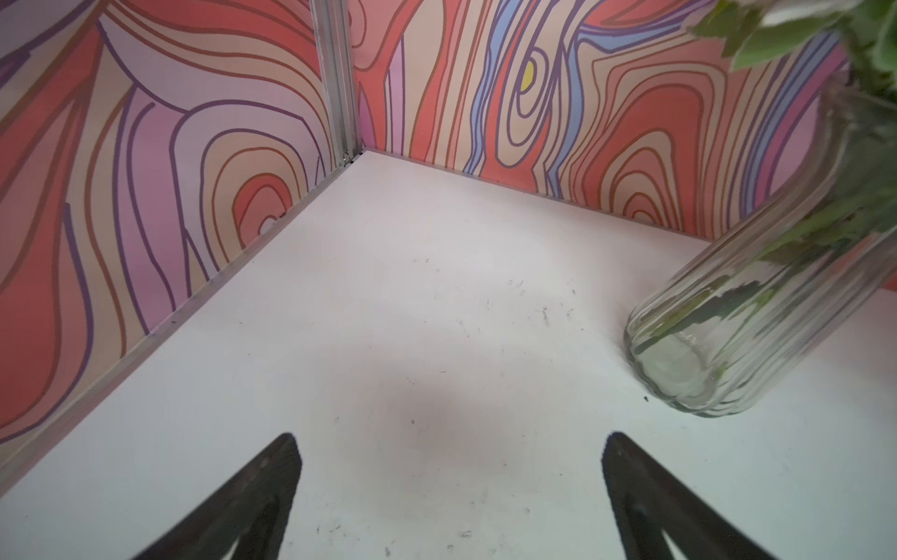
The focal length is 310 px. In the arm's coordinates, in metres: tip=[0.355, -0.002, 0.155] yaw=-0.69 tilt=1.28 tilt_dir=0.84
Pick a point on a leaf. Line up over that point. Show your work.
Leaf: at (771, 41)
Going straight down, the gripper lands at: (418, 540)
Offset right in the picture ~ 0.099 m
Offset up in the picture ~ 0.097 m
Picture right, in the arm's axes = (cos(yaw), sin(yaw)) = (cos(-0.69), sin(-0.69)) = (0.771, -0.637)
Picture up, in the arm's axes = (-sin(yaw), cos(yaw)) = (0.637, 0.771)
Move = offset right * picture right + offset up * picture up = 0.099 * (0.771, -0.637) + 0.097 * (0.637, 0.771) = (0.138, 0.012) m
New position = tip + move = (0.355, -0.002) + (0.138, 0.012) = (0.493, 0.010) m
Length of the move = sqrt(0.138**2 + 0.012**2) = 0.139 m
Lined up before moving (within 0.02 m)? 0.139 >= 0.02, so no
